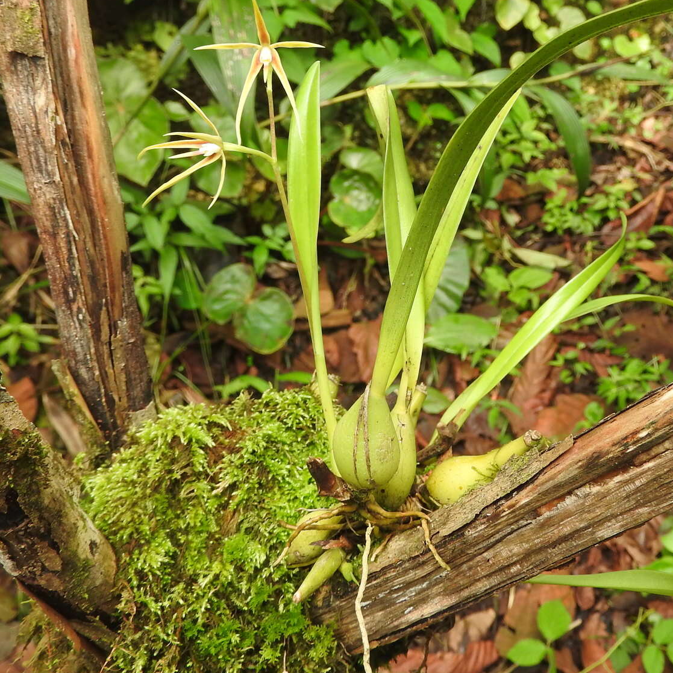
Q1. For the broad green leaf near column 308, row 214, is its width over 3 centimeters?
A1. no

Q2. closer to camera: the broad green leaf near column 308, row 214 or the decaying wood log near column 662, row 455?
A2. decaying wood log

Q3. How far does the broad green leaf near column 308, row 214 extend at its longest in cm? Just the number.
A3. 16.8

